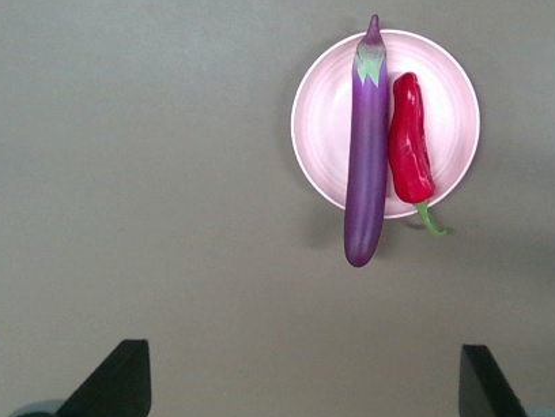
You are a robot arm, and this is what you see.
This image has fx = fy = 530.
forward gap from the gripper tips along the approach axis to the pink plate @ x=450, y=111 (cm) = 41.3
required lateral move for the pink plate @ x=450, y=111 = right
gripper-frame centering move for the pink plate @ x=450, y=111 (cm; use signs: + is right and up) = (13.0, 9.6)
